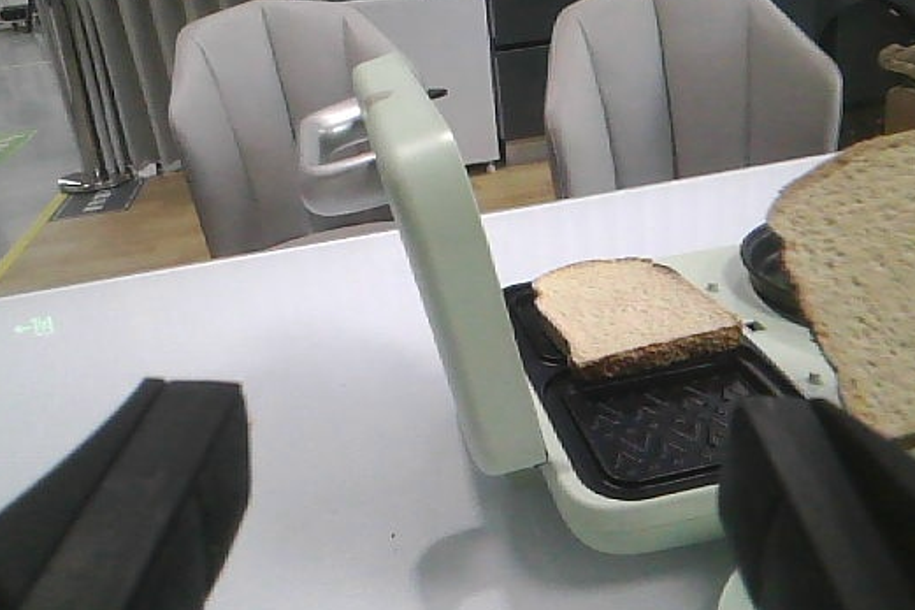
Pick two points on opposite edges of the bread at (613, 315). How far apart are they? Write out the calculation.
Actual size ≈ 10.4 cm
Edge pixels: (549, 330), (707, 295)
Size in pixels = √((707 − 549)² + (330 − 295)²) = 162 px
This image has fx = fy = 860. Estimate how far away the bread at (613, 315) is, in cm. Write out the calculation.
Depth = focal length × actual size / size in pixels = 860 × 10.4 / 162 = 55.2 cm
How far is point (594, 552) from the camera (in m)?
0.452
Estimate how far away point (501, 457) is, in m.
0.379
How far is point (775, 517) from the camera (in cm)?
9.1
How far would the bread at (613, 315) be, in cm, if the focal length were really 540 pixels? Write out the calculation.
Depth = focal length × actual size / size in pixels = 540 × 10.4 / 162 = 34.7 cm
